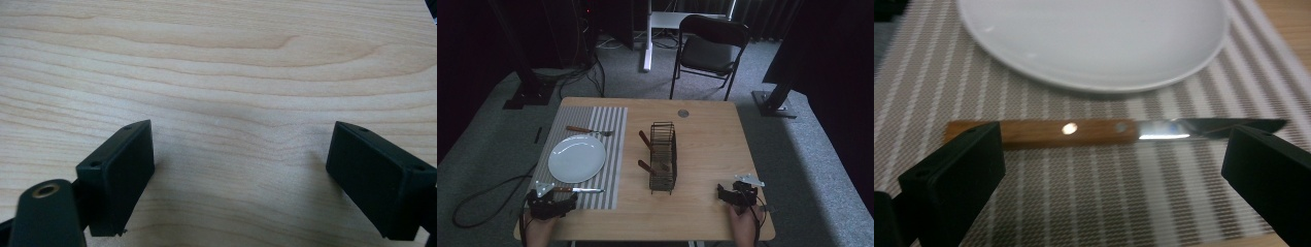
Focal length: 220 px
What distance is the knife at pixel (1101,132) from the camera at?
4.7 in
I'd like the distance from the camera to the spot at pixel (1197,197).
4.6 in
Let me know the depth of the spot at pixel (1215,25).
6.5 in
Who's closer to the camera, the spot at pixel (1185,175) or the spot at pixel (1283,79)?
the spot at pixel (1185,175)
What's the camera's distance to the spot at pixel (890,93)?
5.2 in
What's the distance to the spot at pixel (1141,153) from the camera position?
5.0 in
Estimate the distance between the camera and the spot at pixel (1182,155).
5.1 in
